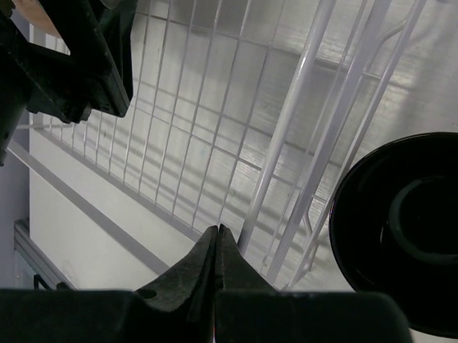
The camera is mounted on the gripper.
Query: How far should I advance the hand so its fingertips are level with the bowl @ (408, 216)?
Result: 4.6 centimetres
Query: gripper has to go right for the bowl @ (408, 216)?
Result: Yes
